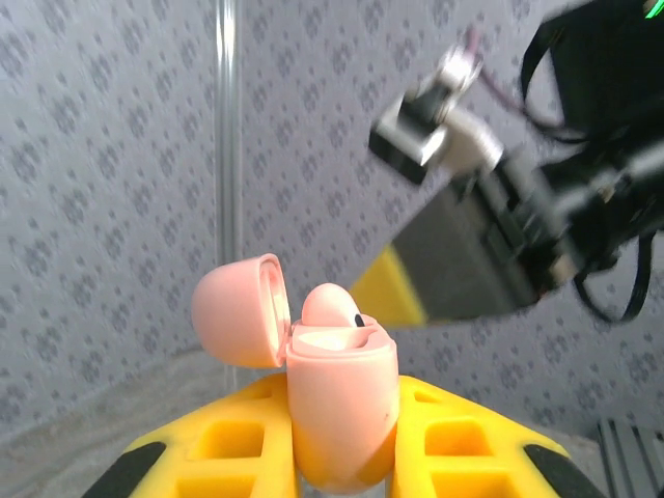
The distance of the open pink case at x=342, y=405 from the surface at x=212, y=239 is about 84.8 centimetres.
The surface at x=607, y=89 lies at a distance from the surface at x=517, y=376 of about 59.6 centimetres.
For the surface at x=38, y=289 versus the open pink case at x=342, y=405, the deeper object is the surface at x=38, y=289.
